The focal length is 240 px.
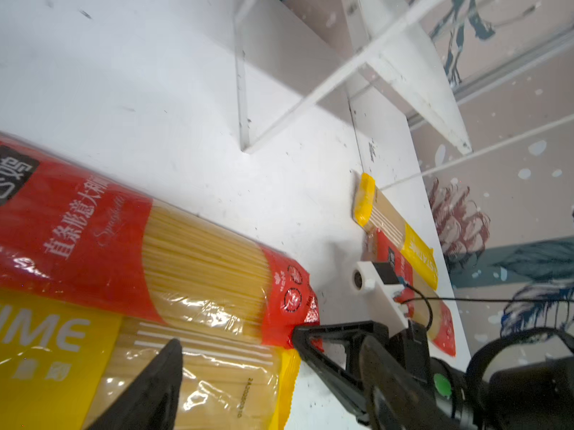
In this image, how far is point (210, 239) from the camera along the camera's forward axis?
18.7cm

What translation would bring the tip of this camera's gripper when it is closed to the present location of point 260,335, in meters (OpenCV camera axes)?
(-0.015, 0.045, 0.108)

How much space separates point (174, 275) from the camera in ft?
0.516

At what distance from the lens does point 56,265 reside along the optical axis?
11.7 cm

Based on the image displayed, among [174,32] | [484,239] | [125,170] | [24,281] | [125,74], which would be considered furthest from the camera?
[484,239]

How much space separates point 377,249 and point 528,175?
51.7cm

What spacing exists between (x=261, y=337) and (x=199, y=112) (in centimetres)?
21.9

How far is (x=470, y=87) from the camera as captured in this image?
72.4 cm

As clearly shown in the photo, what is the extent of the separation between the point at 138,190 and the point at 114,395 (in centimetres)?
13.3

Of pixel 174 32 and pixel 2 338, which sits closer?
pixel 2 338

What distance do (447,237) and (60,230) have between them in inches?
33.40

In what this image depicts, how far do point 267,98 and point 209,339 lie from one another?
295 millimetres

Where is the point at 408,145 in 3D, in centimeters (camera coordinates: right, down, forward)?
(35.1, -19.0, 73.0)

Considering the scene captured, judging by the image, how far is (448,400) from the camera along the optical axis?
20.4cm

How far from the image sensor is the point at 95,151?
17.8 cm

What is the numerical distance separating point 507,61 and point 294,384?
0.885m

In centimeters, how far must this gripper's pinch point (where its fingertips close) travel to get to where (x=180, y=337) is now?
10.4

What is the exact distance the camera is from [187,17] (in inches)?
10.97

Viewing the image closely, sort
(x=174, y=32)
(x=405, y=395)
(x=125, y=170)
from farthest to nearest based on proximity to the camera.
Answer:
(x=174, y=32)
(x=125, y=170)
(x=405, y=395)

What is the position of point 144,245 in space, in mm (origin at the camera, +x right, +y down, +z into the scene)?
(-92, 18, 149)

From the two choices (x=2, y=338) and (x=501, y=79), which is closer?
(x=2, y=338)

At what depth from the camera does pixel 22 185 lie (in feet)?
0.386

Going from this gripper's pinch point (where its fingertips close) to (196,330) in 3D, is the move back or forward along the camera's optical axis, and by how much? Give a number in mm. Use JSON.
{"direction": "forward", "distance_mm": 76}

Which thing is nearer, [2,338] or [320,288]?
[2,338]

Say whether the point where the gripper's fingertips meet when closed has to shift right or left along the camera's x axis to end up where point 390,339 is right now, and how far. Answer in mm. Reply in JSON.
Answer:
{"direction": "right", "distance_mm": 99}

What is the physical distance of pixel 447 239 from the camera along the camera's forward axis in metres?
0.735

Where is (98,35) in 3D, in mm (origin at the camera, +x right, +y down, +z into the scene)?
(-169, -151, 202)
